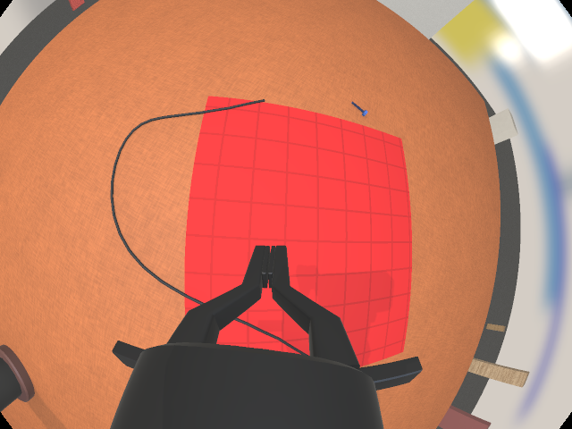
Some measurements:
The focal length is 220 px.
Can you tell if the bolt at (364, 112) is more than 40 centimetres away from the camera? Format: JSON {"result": false}
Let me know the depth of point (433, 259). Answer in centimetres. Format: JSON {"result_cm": 26.3}
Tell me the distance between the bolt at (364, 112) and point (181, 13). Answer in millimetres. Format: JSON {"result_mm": 332}
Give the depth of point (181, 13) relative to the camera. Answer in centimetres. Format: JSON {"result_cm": 21.1}
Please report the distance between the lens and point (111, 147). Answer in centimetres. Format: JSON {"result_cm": 16.7}
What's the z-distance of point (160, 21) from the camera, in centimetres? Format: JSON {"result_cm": 19.9}
